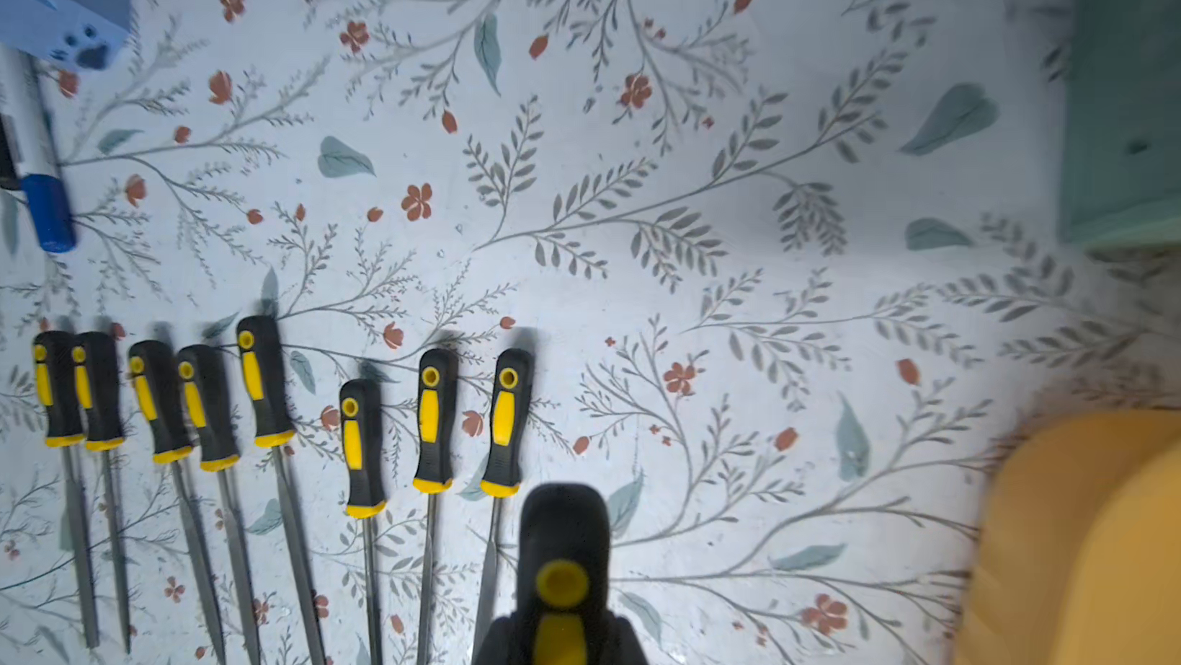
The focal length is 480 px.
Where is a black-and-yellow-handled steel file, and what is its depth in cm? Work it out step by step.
Pixel: (200, 358)
Opposite edges: (197, 345), (247, 654)
Size in the image = √((247 - 197)² + (654 - 345)²) = 313 px
True size ≈ 15.9 cm
Depth = focal length · true size / size in the image = 480 · 15.9 / 313 = 24.4 cm
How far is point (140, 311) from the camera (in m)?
0.276
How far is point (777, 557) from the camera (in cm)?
20.2
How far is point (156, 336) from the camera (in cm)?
27.5
